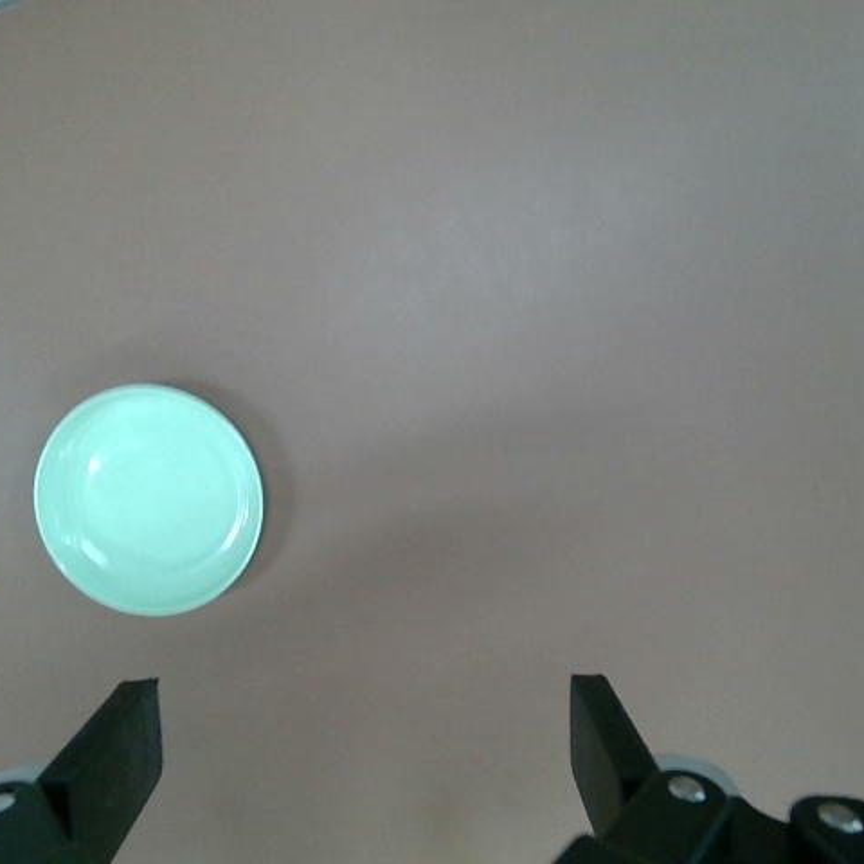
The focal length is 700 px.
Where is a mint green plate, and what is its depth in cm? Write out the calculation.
Pixel: (148, 486)
Edges: (148, 386), (148, 614)
Apparent size = 614 − 386 = 228 px
Physical size ≈ 20.0 cm
Depth = focal length × physical size ÷ apparent size = 700 × 20.0 ÷ 228 = 61.4 cm
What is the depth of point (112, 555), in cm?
61.8
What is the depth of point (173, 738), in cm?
64.4
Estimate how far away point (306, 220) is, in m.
0.589
